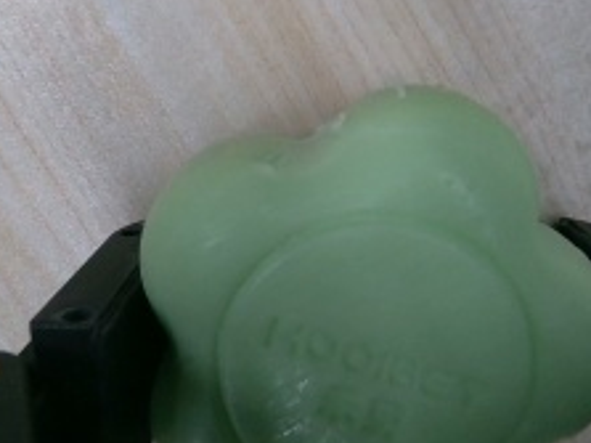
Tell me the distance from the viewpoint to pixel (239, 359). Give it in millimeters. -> 67 millimeters.
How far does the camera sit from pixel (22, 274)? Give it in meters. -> 0.106 meters.
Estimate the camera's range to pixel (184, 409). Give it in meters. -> 0.074 meters.
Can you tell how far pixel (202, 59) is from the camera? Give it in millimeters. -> 95 millimeters.
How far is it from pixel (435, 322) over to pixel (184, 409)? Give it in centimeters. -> 3.4 centimeters.
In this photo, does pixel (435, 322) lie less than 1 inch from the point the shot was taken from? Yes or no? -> No.
